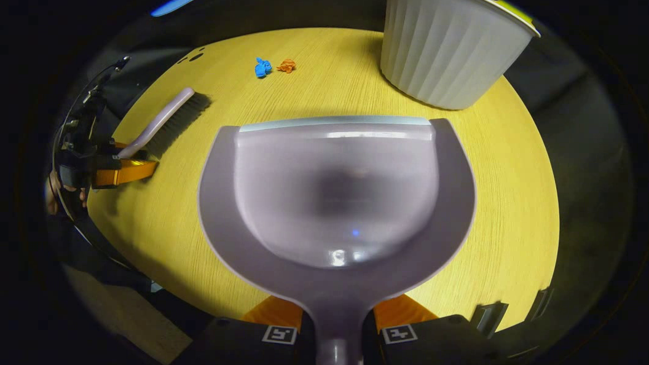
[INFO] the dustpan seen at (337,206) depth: 15.6 centimetres
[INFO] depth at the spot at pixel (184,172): 23.6 centimetres
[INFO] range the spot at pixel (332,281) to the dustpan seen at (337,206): 6.7 centimetres
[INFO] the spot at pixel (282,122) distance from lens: 16.8 centimetres
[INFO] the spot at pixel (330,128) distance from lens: 16.2 centimetres
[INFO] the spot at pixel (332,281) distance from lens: 12.0 centimetres
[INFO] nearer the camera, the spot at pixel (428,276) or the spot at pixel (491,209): the spot at pixel (428,276)
